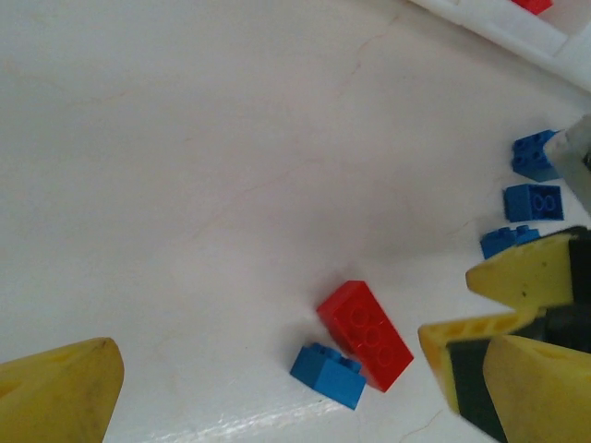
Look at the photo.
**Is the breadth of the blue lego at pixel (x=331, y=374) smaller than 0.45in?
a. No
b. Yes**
a

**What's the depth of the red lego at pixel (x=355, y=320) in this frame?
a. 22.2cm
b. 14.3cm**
a

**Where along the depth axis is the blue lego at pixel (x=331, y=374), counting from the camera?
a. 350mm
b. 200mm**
b

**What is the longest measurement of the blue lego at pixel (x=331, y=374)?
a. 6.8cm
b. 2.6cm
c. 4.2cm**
c

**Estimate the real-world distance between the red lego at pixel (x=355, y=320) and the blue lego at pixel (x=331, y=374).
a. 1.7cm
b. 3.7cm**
b

